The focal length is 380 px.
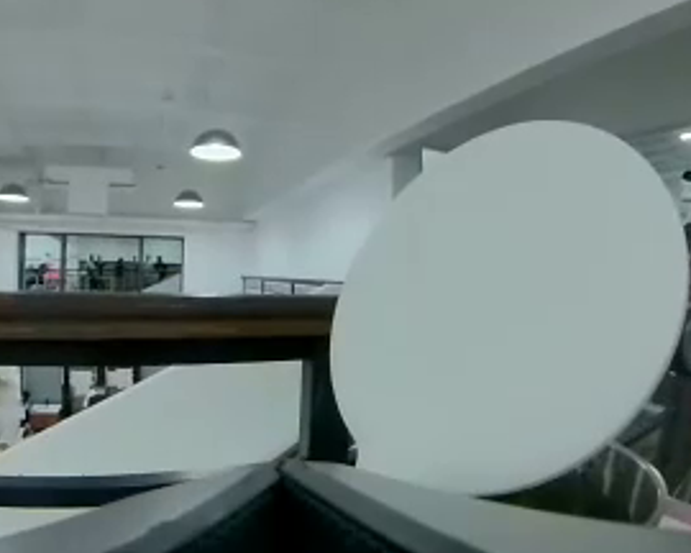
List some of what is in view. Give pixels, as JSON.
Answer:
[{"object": "kettle lid", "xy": [510, 308]}]

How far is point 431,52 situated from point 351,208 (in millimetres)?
1968

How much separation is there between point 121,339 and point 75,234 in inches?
250.55

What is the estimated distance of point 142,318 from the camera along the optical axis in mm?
368

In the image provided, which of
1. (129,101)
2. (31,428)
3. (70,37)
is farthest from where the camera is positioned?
(31,428)

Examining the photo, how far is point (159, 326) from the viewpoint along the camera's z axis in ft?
1.234

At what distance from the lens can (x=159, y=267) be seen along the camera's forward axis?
5.707 m

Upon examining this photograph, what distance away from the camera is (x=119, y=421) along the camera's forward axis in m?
1.612

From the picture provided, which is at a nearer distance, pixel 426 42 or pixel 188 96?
pixel 426 42

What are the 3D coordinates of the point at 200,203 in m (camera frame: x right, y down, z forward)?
(-2.284, -1.179, 5.778)

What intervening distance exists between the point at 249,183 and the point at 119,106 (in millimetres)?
2388

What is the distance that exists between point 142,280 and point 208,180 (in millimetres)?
1982

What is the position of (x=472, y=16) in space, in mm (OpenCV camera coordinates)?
(856, -1622, 2175)

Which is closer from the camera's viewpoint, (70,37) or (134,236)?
(70,37)

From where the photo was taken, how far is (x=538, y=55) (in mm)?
1823

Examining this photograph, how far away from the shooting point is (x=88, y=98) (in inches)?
162.84

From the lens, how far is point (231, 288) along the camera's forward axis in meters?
6.145

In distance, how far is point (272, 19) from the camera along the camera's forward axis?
11.134ft
